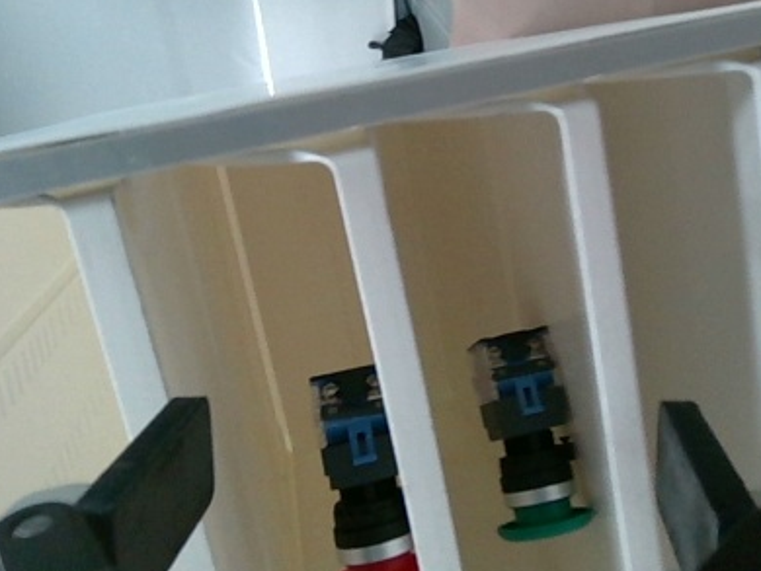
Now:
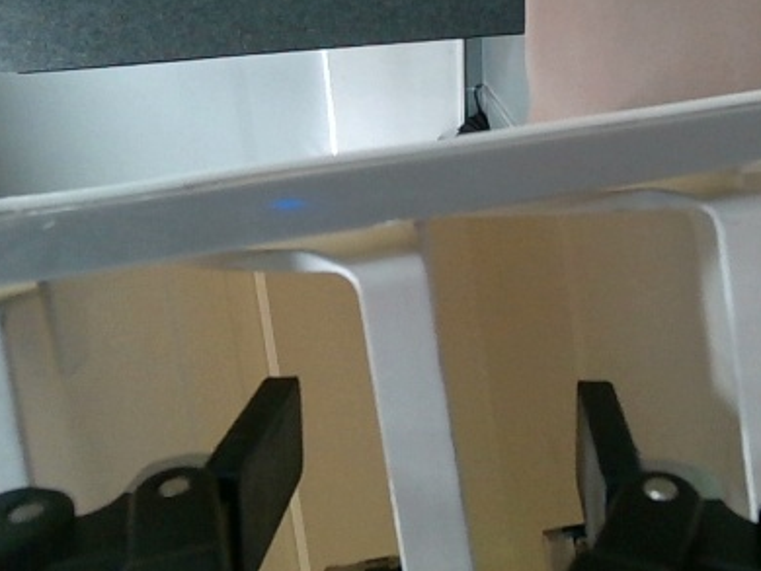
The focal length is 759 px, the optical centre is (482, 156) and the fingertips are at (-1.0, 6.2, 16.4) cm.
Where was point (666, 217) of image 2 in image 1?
[532, 117]
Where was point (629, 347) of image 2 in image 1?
[514, 205]
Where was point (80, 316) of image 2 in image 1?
[152, 198]
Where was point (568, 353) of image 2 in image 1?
[476, 207]
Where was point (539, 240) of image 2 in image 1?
[451, 133]
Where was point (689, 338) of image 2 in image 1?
[553, 200]
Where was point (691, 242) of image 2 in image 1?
[550, 133]
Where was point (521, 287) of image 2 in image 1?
[445, 169]
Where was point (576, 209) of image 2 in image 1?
[473, 114]
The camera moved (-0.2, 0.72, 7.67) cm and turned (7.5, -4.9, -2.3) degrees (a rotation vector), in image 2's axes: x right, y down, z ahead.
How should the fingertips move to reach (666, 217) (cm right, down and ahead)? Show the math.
Same point in image 1: (532, 117)
Lens distortion: small
Without the rotation = (532, 117) rotated by (-7.5, 4.9, 2.3) degrees = (598, 220)
Shift in x = 598 - 666 = -68 px
Pixels from centre = 598 - 482 = 116 px
Depth = (focal length × move right - pixels from centre × move ahead) / shift = (759 × (-0.2) - 116 × 7.67) / (-68) = (-151.8 - 889.72) / (-68) = -1041.52 / (-68) = 15.3 cm
Right of the camera = (x - centre x) × depth / focal length = (666 - 482) × 15.3 / 759 = 3.7 cm
Down from the camera = (y - centre y) × depth / focal length = (217 - 156) × 15.3 / 759 = 1.2 cm
Offset = (right, down, depth) - fingertips = (3.7, 1.2, 15.3) - (-1.0, 6.2, 16.4) = (4.7, -5.0, -1.1) cm
Between the fingers? no
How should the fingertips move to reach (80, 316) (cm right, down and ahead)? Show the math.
Same point in image 1: (152, 198)
Lens distortion: small
Without the rotation = (152, 198) rotated by (-7.5, 4.9, 2.3) degrees = (219, 284)
Shift in x = 219 - 80 = 139 px
Pixels from centre = 219 - 482 = -263 px
Depth = (focal length × move right - pixels from centre × move ahead) / shift = (759 × (-0.2) - (-263) × 7.67) / 139 = (-151.8 - (-2017.21)) / 139 = 1865.41 / 139 = 13.4 cm
Right of the camera = (x - centre x) × depth / focal length = (80 - 482) × 13.4 / 759 = -7.1 cm
Down from the camera = (y - centre y) × depth / focal length = (316 - 156) × 13.4 / 759 = 2.8 cm
Offset = (right, down, depth) - fingertips = (-7.1, 2.8, 13.4) - (-1.0, 6.2, 16.4) = (-6.1, -3.4, -3.0) cm
Between the fingers? no
